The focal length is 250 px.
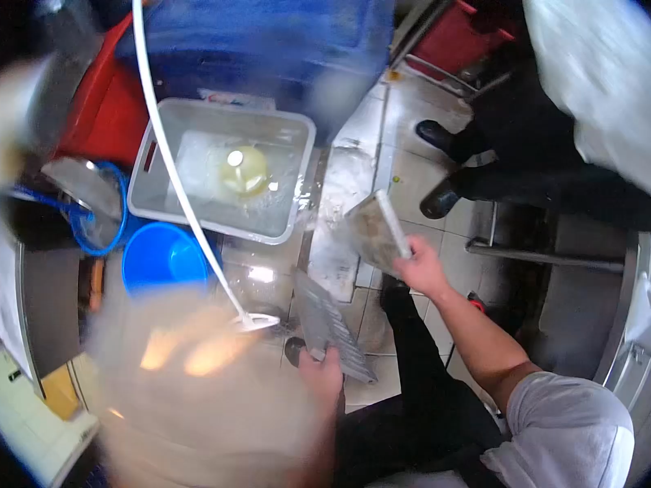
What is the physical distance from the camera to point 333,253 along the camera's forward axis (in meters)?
0.991

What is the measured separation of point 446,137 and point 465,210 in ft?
1.129

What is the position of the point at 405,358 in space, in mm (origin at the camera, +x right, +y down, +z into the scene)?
(216, 317, 616)

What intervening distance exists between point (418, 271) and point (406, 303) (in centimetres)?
28.1

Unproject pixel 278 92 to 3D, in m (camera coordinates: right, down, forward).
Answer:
(-0.117, -0.365, 0.519)

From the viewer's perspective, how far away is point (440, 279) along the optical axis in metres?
0.411

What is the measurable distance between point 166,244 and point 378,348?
982 millimetres

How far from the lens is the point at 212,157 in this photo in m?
0.814

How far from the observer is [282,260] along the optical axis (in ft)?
3.144

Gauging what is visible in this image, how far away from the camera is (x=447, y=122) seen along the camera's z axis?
37.82 inches

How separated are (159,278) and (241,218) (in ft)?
1.409

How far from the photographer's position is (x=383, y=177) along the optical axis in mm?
998

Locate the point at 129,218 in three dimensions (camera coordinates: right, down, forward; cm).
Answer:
(-59.6, -7.1, 58.7)

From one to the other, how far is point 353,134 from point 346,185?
229 mm

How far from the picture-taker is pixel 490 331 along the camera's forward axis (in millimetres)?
342

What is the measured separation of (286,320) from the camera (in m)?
0.895

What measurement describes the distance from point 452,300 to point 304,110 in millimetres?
574

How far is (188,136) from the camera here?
789 mm
